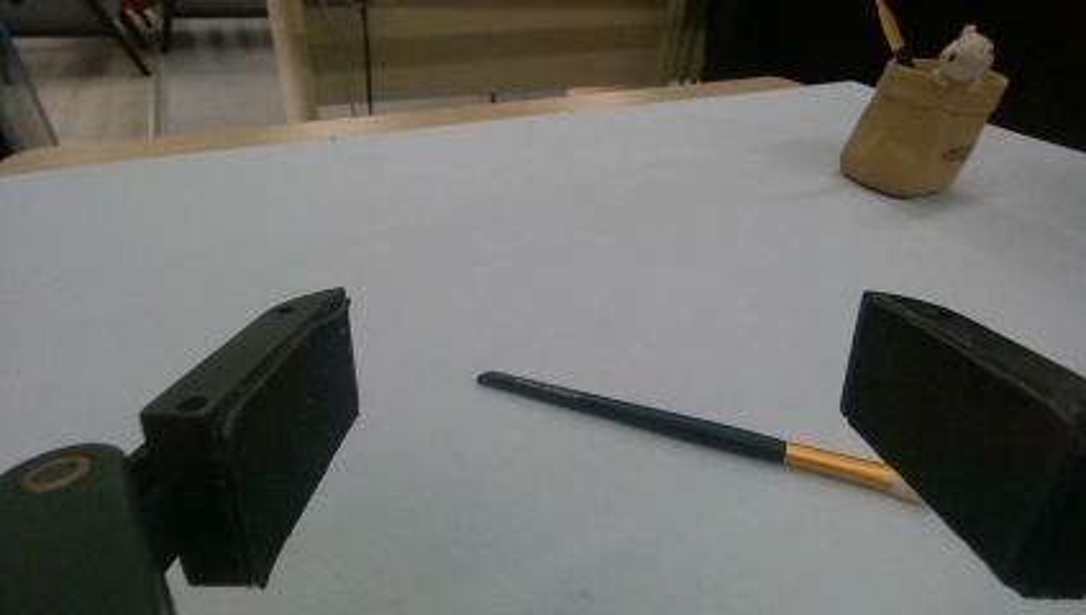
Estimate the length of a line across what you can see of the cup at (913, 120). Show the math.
Actual span ~ 7.3 cm
Edges: (871, 98), (971, 150)
Apparent span = sqrt((971 - 871)**2 + (150 - 98)**2) = 113 px
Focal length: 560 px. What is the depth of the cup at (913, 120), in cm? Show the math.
Distance = focal length * actual span / apparent span = 560 * 7.3 / 113 = 36.2 cm
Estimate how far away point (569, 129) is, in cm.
44.1
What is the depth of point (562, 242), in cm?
29.7
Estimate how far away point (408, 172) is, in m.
0.351
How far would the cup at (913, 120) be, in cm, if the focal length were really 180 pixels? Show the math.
Distance = focal length * actual span / apparent span = 180 * 7.3 / 113 = 11.6 cm
